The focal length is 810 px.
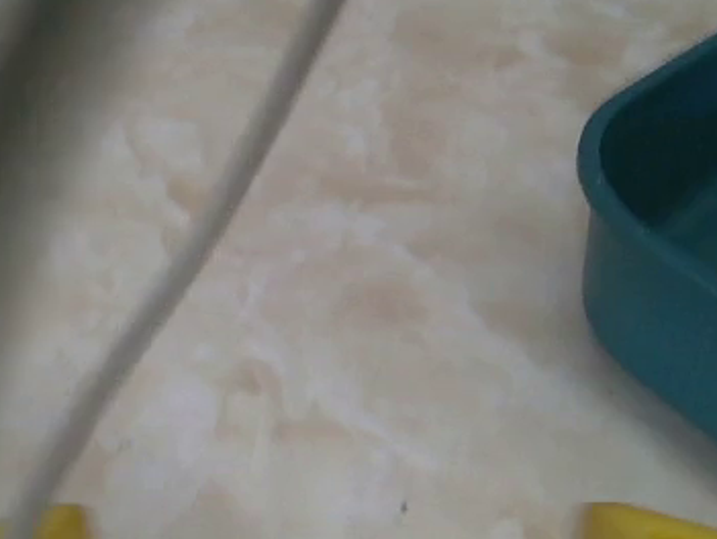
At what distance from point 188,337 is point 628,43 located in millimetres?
258

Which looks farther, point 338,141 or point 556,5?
point 556,5

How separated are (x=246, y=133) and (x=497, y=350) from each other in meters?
0.144

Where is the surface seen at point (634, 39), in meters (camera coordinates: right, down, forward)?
(0.133, -0.111, 0.387)

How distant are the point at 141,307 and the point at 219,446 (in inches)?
2.29

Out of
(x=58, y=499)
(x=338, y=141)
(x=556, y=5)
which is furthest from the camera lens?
(x=556, y=5)

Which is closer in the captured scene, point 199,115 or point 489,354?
point 489,354

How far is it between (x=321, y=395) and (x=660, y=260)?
10.5 cm

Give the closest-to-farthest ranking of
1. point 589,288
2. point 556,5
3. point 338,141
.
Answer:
point 589,288 → point 338,141 → point 556,5

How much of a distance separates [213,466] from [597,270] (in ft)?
0.404

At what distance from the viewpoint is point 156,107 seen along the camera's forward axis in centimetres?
34.8

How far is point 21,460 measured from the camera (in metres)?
0.229

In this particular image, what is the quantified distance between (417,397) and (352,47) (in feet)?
0.654

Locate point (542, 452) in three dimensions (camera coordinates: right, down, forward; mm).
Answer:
(52, 52, 233)

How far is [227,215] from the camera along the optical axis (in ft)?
0.967

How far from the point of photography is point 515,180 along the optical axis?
1.034ft

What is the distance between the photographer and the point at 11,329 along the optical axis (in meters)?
0.262

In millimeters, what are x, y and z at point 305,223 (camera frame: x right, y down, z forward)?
(-20, -17, 298)

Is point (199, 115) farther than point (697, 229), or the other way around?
point (199, 115)

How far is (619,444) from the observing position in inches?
9.26

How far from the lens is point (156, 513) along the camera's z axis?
8.61 inches

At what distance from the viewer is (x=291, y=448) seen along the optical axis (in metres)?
0.233

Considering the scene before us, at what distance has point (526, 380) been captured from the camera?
250 mm
